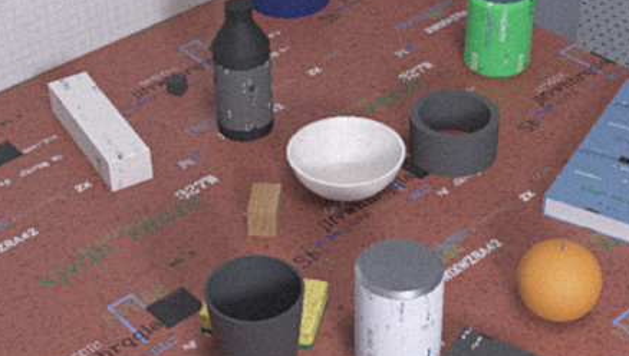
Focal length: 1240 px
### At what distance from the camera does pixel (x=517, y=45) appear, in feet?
Pixel (x=517, y=45) sits about 4.7 ft away.

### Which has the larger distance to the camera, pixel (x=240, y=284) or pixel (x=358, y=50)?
It would be pixel (x=358, y=50).

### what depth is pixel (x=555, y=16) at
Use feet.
Somewhere near 8.6 ft.

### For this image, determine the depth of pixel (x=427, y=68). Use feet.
The depth is 4.8 ft.

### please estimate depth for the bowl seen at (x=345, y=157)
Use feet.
That's 4.3 ft.

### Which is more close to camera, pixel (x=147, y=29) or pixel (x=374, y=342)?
Pixel (x=374, y=342) is nearer.

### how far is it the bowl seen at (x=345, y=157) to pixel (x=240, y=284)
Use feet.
Approximately 1.0 ft.

